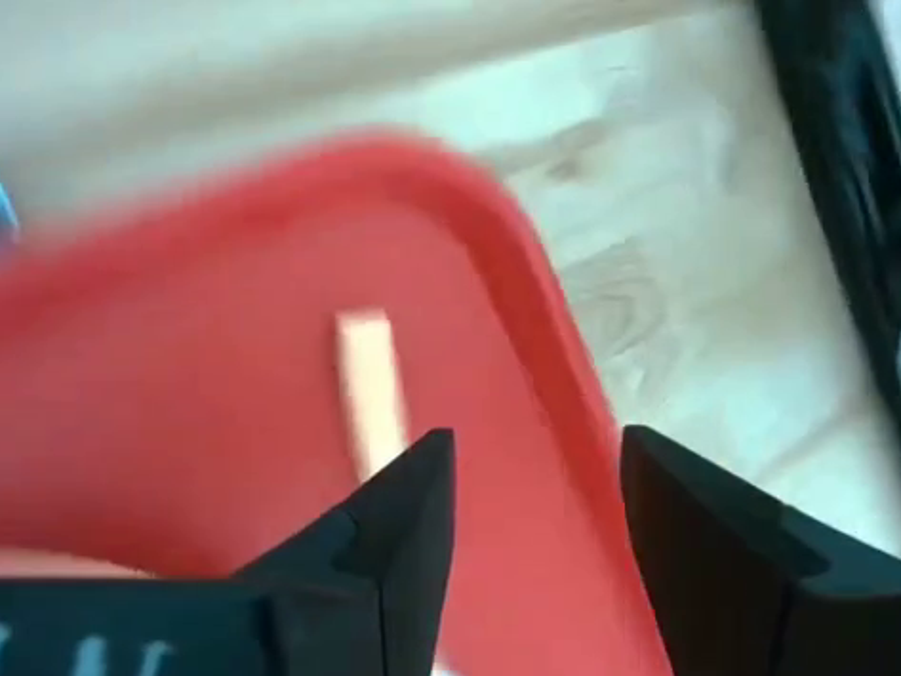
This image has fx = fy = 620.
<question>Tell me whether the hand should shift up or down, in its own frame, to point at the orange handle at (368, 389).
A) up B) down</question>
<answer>B</answer>
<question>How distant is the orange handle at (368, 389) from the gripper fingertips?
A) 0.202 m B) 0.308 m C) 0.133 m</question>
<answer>C</answer>
